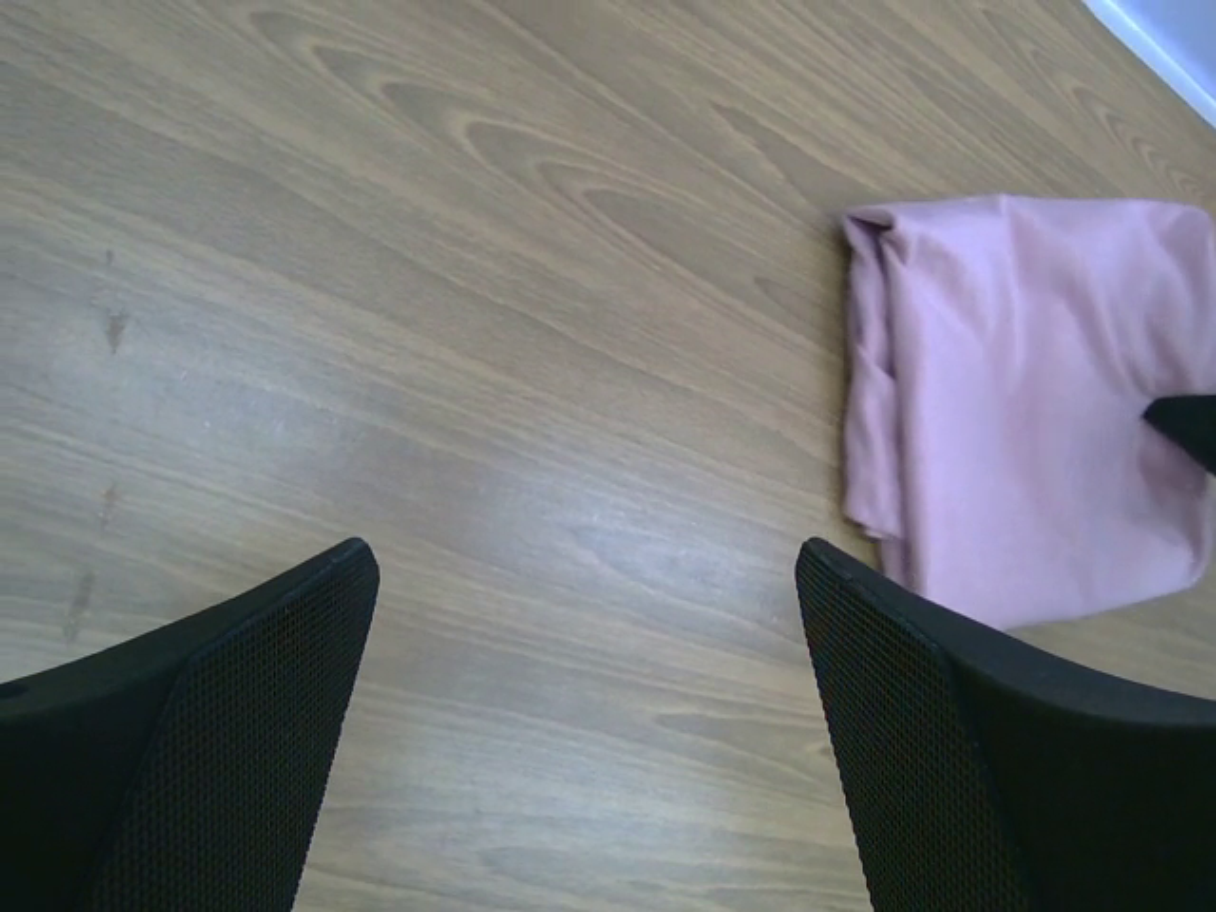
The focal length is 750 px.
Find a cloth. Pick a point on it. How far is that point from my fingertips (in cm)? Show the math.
Where the fingertips would meet: at (581, 559), depth ≈ 14.9 cm
Cloth: at (1019, 327), depth ≈ 40.5 cm
Ahead = object depth − fingertip depth = 40.5 − 14.9 = 25.6 cm
Right of the fingertips ≈ 22.9 cm
Down from the fingertips ≈ -9.4 cm
Total distance = √(ahead² + right² + down²) = √(25.6² + 22.9² + (-9.4)²) = 35.6 cm
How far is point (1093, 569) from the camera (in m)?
0.430
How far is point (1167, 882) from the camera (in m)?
0.055
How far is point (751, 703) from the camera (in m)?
0.355
